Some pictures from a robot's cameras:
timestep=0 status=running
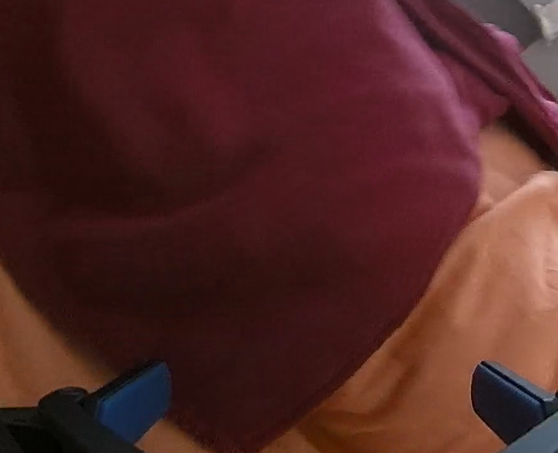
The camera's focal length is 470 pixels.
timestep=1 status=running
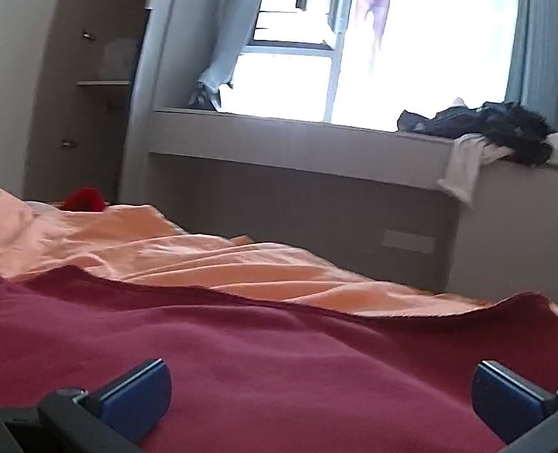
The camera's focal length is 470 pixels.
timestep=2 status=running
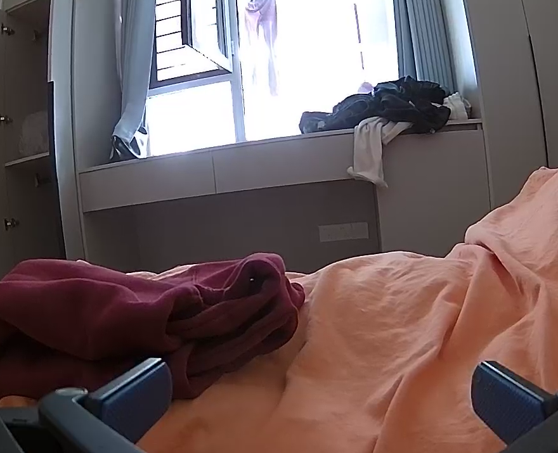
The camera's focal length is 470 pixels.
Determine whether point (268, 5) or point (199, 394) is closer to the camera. point (199, 394)
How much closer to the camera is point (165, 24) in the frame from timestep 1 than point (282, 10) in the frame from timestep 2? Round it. 25 inches
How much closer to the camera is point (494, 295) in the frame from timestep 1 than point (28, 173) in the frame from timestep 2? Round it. 28 inches
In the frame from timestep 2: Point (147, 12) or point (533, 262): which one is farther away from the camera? point (147, 12)
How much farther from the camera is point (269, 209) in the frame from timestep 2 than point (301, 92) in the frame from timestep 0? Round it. 93 inches
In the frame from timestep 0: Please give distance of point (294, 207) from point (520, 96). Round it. 9 inches
